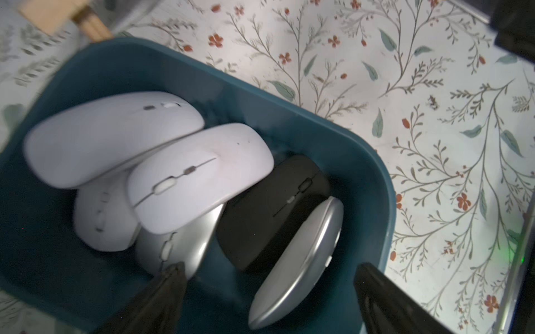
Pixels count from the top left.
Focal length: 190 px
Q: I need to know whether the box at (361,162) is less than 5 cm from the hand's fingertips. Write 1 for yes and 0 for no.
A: 0
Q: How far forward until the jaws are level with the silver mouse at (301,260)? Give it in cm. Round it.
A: 2
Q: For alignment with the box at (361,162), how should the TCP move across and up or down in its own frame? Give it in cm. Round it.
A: right: 7 / up: 3
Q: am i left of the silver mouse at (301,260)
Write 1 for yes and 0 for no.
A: 1
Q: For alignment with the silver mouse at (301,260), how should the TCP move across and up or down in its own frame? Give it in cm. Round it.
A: right: 2 / down: 2
